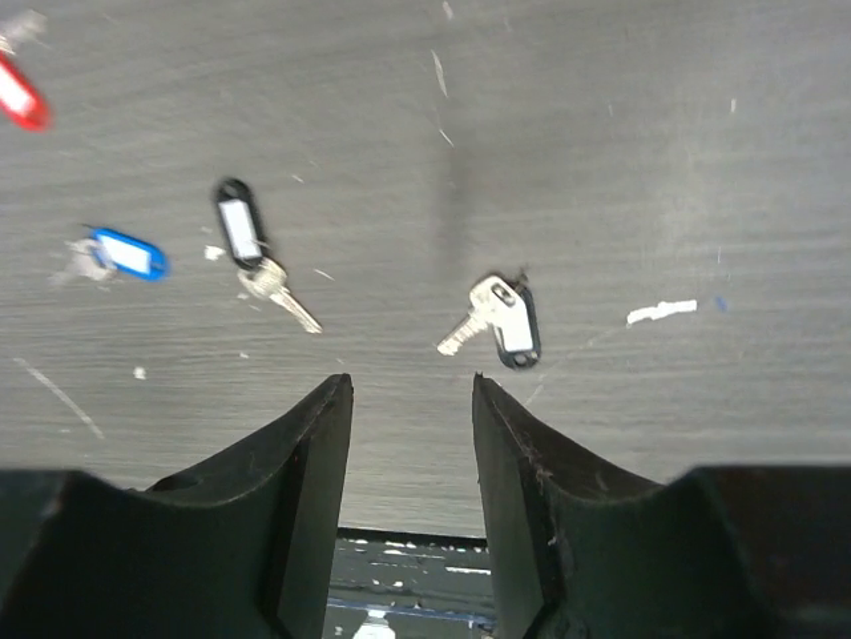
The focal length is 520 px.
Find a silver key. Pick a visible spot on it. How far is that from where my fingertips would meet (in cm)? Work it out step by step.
Where the fingertips would meet: pixel (410, 388), depth ≈ 14.9 cm
Silver key: pixel (492, 296), depth ≈ 26.3 cm
Forward = object depth - fingertip depth = 26.3 - 14.9 = 11.4 cm
Right of the fingertips ≈ 3.9 cm
Down from the fingertips ≈ -3.2 cm
Straight-line distance = sqrt(forward^2 + right^2 + down^2) = sqrt(11.4^2 + 3.9^2 + (-3.2)^2) = 12.5 cm
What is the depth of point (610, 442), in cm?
28.1
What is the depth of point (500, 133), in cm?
23.4
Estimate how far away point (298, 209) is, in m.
0.267
